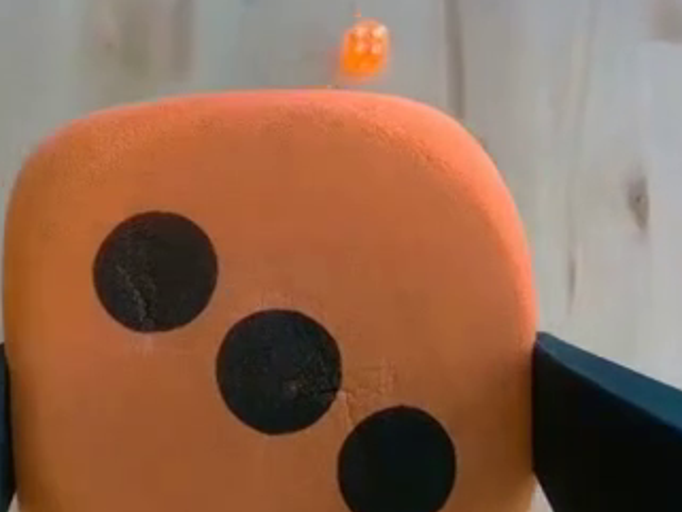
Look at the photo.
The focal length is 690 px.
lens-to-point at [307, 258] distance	96 mm.
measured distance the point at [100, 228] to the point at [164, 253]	9 mm.
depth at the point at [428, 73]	275 mm.
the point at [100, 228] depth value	89 mm.
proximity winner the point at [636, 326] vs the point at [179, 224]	The point at [179, 224].
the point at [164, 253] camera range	91 mm.
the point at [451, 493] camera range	100 mm.
